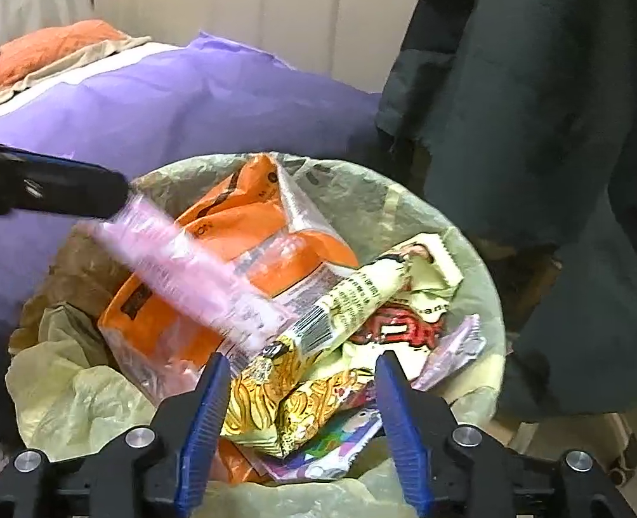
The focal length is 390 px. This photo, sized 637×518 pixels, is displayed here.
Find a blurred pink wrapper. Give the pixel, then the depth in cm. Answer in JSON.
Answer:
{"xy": [187, 270], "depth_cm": 16.7}

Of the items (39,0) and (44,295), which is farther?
(39,0)

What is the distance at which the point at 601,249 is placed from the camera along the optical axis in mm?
232

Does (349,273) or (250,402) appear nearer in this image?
(250,402)

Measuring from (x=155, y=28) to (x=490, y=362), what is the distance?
3.850 feet

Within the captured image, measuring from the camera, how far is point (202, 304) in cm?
17.0

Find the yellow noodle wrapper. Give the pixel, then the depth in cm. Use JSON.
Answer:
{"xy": [339, 308], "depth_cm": 16.8}

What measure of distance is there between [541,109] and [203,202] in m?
0.277

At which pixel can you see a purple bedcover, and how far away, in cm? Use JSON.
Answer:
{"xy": [124, 118], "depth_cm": 46.0}

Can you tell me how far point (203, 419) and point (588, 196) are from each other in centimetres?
37.4

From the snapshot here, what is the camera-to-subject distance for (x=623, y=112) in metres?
0.236

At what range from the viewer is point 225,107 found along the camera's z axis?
468 millimetres

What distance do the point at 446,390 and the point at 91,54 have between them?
105.5cm

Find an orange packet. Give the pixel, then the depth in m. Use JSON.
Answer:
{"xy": [238, 213], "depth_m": 0.210}

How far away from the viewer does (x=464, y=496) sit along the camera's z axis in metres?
0.062

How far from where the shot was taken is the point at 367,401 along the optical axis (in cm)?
15.0

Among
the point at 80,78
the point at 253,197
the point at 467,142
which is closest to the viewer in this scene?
the point at 253,197

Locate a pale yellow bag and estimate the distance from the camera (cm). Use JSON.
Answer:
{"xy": [472, 275], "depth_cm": 19.5}

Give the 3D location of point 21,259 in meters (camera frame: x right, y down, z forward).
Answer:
(-0.244, -0.001, 0.257)

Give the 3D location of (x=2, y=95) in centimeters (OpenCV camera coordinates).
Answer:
(-72.1, -38.3, 62.7)

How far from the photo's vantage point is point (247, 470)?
131 millimetres

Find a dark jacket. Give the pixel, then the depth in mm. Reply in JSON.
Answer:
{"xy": [618, 92], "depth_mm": 235}

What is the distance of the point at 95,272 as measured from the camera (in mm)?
172
